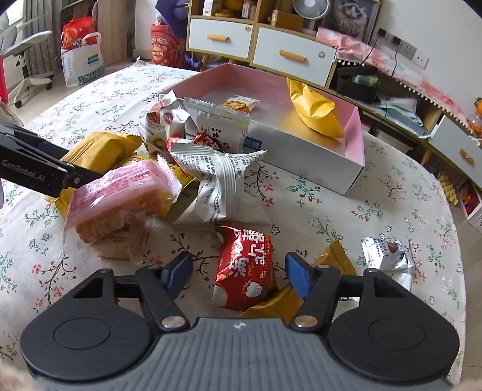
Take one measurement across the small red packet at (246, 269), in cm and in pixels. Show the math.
True size ~ 3.7 cm
Opposite edges: (218, 267), (274, 271)
Size in pixels = sqrt((274 - 218)**2 + (271 - 267)**2) = 56 px
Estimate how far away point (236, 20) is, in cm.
80.0
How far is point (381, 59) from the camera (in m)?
0.67
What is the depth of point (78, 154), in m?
0.18
